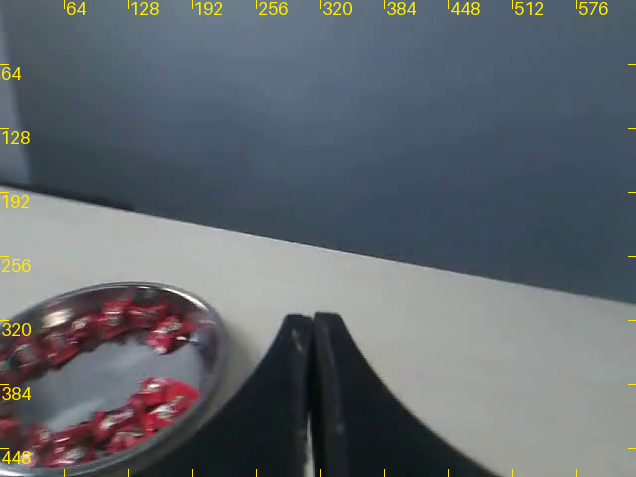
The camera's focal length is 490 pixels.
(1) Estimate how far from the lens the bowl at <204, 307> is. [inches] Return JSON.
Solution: {"estimate_in": 19.7}
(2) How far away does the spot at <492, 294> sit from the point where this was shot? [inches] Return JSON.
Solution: {"estimate_in": 23.8}
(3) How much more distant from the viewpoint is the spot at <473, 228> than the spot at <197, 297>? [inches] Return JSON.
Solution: {"estimate_in": 13.2}
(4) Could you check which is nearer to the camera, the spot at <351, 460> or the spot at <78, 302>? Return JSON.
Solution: {"estimate": "spot at <351, 460>"}
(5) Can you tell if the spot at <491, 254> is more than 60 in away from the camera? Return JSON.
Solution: {"estimate": false}
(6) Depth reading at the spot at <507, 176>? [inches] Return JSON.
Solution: {"estimate_in": 31.1}
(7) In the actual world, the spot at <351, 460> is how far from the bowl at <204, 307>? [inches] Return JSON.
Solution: {"estimate_in": 18.1}
